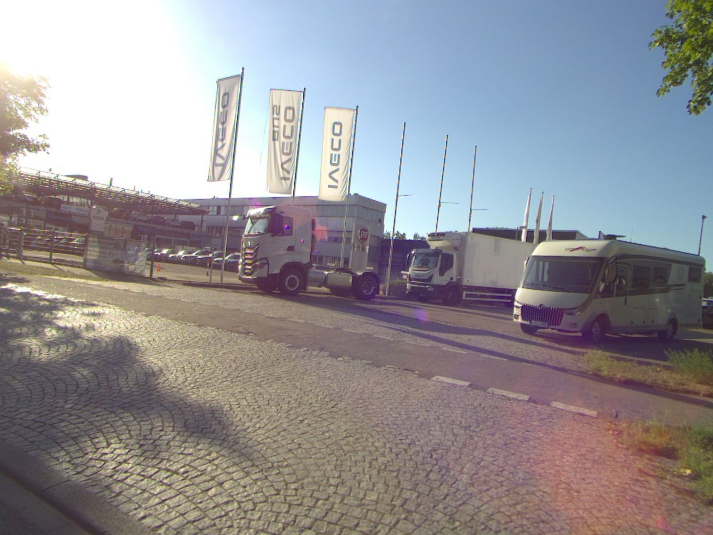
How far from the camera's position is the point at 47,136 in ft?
66.5

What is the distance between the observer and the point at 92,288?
1371cm

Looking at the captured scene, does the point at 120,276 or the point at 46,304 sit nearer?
the point at 46,304

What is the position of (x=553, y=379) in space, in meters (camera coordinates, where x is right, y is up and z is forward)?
(2.98, -1.63, 7.07)

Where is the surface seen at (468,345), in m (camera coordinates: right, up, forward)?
(2.37, -1.58, 9.83)

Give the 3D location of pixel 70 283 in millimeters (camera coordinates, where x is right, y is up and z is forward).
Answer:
(-9163, -489, 14742)

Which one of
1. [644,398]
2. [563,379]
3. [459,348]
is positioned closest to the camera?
[644,398]

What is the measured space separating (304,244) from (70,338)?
40.7 ft

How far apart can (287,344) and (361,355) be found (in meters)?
1.28

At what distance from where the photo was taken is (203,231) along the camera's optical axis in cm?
7587

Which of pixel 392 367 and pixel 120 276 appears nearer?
pixel 392 367

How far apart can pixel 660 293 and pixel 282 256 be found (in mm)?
12621

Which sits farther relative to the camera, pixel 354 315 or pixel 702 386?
pixel 354 315

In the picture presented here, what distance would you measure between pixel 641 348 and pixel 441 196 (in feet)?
52.2

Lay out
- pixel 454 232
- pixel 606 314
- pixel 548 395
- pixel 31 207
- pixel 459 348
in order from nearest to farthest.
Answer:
pixel 548 395, pixel 459 348, pixel 606 314, pixel 454 232, pixel 31 207

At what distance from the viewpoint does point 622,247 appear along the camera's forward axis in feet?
40.5

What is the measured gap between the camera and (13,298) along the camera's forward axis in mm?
10036

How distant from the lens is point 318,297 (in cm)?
1900

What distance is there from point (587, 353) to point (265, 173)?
16.2 meters

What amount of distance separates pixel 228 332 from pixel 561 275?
10.8 meters

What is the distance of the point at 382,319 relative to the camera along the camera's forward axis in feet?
42.8

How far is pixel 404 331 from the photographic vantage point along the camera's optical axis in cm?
1088

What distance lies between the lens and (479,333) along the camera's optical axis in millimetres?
12280
